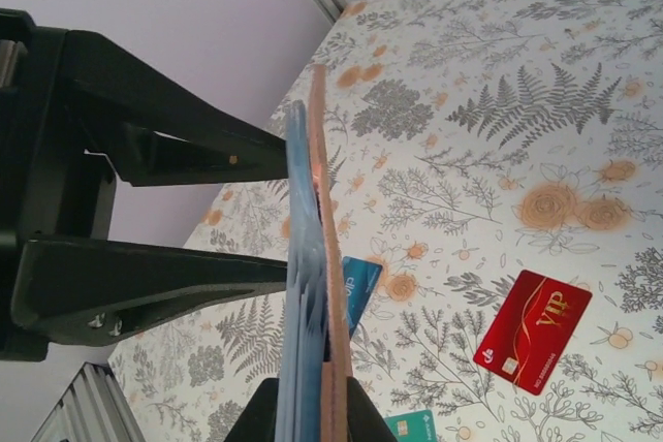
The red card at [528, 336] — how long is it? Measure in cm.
8.4 centimeters.
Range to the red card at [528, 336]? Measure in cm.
33.2 centimeters.
